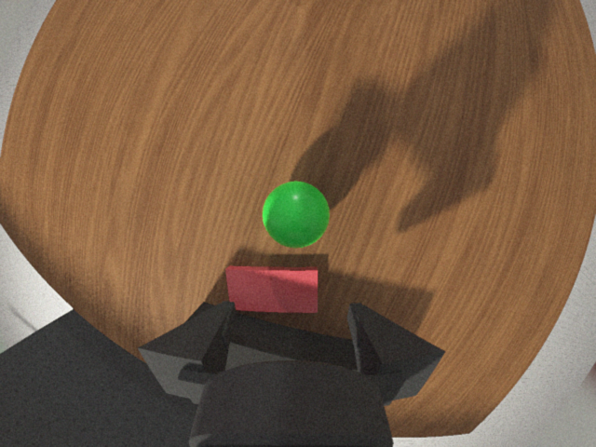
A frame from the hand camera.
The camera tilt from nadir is 10°.
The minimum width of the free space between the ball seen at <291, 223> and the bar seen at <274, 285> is 2.2 cm.
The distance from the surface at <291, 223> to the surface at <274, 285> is 6.0 cm.
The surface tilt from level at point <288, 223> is 10°.
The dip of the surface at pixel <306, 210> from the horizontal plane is 25°.
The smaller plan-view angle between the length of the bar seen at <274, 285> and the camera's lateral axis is 1°.
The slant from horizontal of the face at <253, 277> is 0°.
